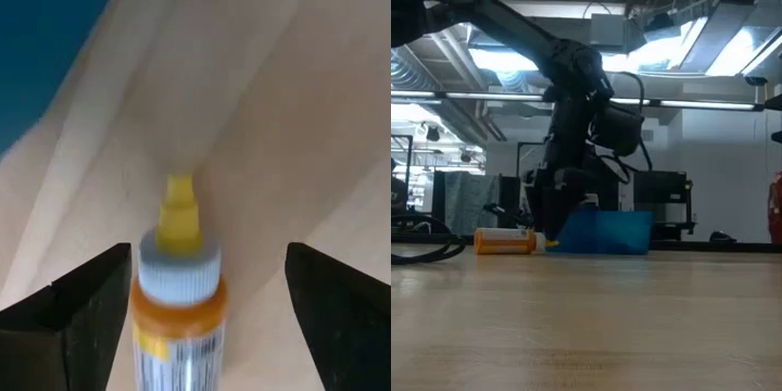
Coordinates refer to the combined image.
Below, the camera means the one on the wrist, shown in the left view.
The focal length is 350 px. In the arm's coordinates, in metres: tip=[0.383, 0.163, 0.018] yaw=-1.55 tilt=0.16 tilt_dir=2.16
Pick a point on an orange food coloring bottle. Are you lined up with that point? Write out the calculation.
Orange food coloring bottle: at (176, 316)
Spot straight below the gripper: (211, 260)
Gap right in the picture ~ -0.010 m
Gap up in the picture ~ -0.016 m
Picture right, in the arm's axes = (cos(yaw), sin(yaw)) = (cos(-1.55), sin(-1.55)) = (0.021, -1.000)
Picture up, in the arm's axes = (-sin(yaw), cos(yaw)) = (1.000, 0.021)
Move = gap right * picture right + gap up * picture up = -0.010 * (0.021, -1.000) + (-0.016) * (1.000, 0.021) = (-0.016, 0.010) m
Goal = tip + move = (0.383, 0.163) + (-0.016, 0.010) = (0.367, 0.173) m
Length of the move = sqrt((-0.016)**2 + 0.010**2) = 0.019 m
Lined up (within 0.02 m)? 0.019 < 0.02, so yes
